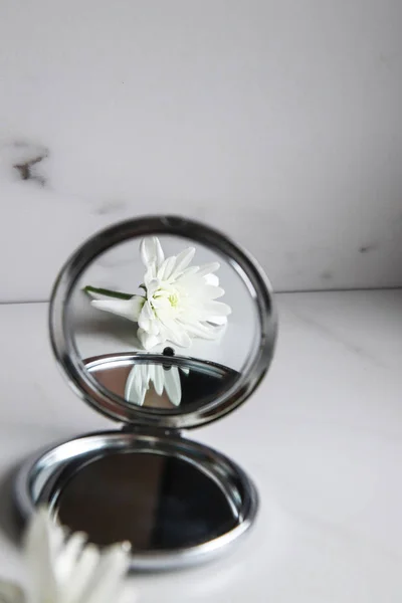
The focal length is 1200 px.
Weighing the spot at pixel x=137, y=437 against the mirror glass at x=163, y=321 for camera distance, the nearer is the spot at pixel x=137, y=437.
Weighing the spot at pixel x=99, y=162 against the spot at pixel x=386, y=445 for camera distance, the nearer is the spot at pixel x=386, y=445.
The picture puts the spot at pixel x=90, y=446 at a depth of 0.345 m.
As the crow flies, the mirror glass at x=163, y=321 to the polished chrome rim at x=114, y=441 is 0.069 m.
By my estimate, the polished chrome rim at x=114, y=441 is 0.346 m from the camera.
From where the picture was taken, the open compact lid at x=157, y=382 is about 0.369 m away.
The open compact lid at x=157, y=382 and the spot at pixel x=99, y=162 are 0.122 m apart.
